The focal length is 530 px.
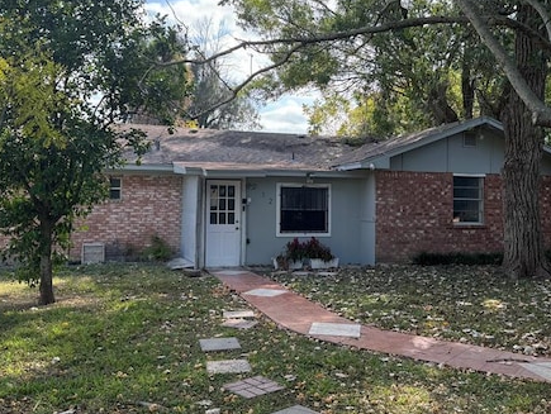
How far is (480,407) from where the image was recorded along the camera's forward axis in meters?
4.28

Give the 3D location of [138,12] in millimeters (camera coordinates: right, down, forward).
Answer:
(-2187, -3124, 8441)

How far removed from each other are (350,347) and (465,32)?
5.69m

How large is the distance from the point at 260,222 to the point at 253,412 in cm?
893

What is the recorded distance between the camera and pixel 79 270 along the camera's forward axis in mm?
12427

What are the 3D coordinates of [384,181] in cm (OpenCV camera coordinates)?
(274, -64, 1318)

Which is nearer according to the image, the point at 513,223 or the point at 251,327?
the point at 251,327

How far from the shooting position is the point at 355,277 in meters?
11.2

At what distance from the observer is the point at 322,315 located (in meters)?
7.69

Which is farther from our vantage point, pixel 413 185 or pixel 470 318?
pixel 413 185

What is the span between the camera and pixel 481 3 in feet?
24.8

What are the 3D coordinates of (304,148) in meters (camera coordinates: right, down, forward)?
(0.93, -1.86, 16.73)

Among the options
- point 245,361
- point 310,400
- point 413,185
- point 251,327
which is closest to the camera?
point 310,400

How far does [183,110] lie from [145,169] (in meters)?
4.43

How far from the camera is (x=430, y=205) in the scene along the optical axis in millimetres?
13577

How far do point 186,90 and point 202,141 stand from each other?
7.23 m

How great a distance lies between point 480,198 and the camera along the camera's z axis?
1410 centimetres

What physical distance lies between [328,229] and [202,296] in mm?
5282

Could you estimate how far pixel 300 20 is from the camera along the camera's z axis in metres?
15.2

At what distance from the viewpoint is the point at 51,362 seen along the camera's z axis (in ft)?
18.4

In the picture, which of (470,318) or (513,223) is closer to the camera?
(470,318)

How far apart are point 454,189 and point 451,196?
28cm

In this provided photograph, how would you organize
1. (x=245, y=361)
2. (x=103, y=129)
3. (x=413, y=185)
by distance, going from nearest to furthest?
(x=245, y=361), (x=103, y=129), (x=413, y=185)
